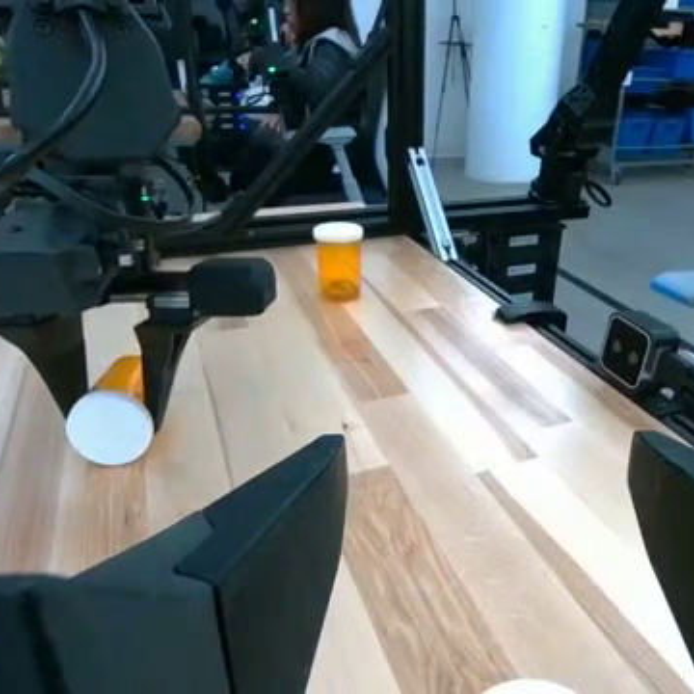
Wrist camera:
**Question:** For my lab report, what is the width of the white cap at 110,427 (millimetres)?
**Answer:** 47 millimetres

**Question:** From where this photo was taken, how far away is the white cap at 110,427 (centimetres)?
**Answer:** 35.6 centimetres

